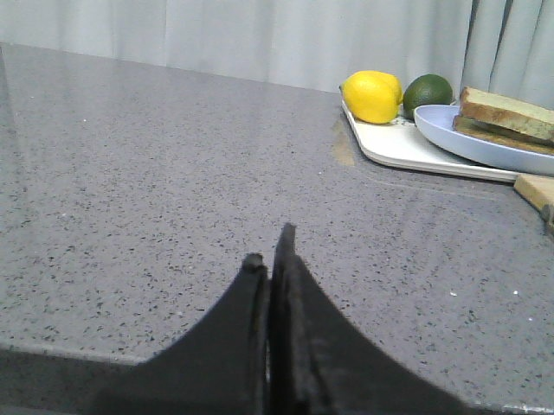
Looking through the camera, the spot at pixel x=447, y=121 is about 0.60 m away.
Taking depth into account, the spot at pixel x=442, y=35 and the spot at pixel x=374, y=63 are 0.12 m apart.
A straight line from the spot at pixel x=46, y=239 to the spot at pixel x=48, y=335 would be 0.08 m long.
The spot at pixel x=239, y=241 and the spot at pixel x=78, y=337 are 0.11 m apart.
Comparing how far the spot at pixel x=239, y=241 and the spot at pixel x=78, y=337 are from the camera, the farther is the spot at pixel x=239, y=241.
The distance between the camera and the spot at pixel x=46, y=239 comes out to 0.26 m.
